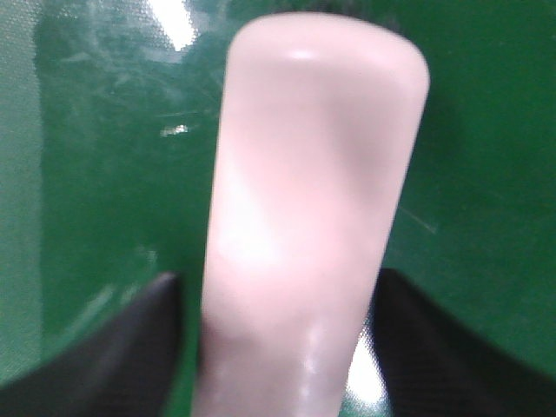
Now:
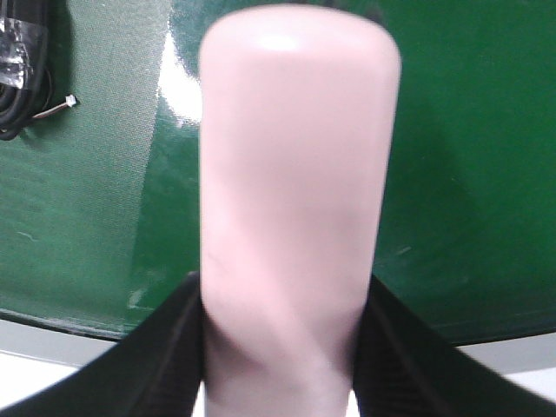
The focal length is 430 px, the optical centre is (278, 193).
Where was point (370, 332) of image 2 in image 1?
on the gripper
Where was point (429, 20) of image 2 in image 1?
[489, 169]
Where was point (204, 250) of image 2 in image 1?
moved
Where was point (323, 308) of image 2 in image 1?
moved
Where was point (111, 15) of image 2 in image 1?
out of view
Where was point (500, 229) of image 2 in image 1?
out of view
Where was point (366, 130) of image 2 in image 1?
moved
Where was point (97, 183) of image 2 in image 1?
out of view
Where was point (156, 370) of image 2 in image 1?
on the gripper
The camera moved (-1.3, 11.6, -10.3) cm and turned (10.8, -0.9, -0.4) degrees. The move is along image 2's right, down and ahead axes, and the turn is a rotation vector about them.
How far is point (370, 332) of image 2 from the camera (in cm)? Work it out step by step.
In image 1: it moves with the camera, so can't triangulate
Depth: about 9.8 cm
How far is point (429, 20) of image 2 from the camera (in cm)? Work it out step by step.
In image 1: (489, 169)
Lens distortion: small
With the camera's turn undone = (489, 169) rotated by (-10.8, 0.9, 0.4) degrees = (499, 252)
Parallax in y = 252 - 20 = 232 px
Pixels from centre = 252 - 193 = 59 px
Depth = (focal length * move down - pixels from centre * move ahead) / parallax = (430 * 11.6 - 59 * (-10.3)) / 232 = (4988 - (-607.7)) / 232 = 5595.7 / 232 = 24.1 cm
